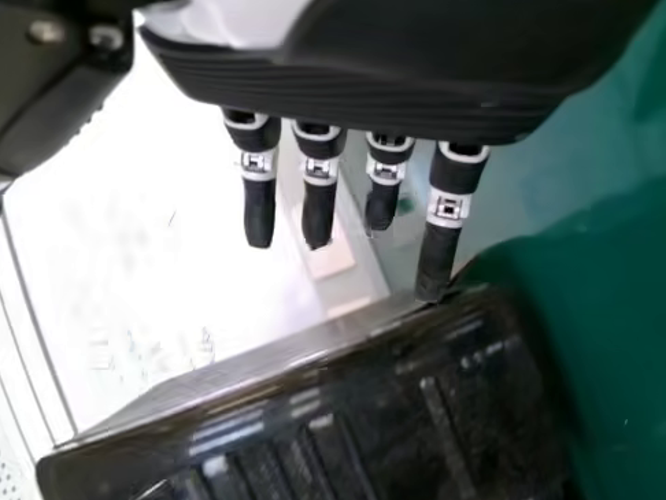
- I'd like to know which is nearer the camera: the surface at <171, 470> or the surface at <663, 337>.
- The surface at <663, 337>
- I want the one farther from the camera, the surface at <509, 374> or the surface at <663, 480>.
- The surface at <509, 374>
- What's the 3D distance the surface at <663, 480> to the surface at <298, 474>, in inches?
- 6.2 inches
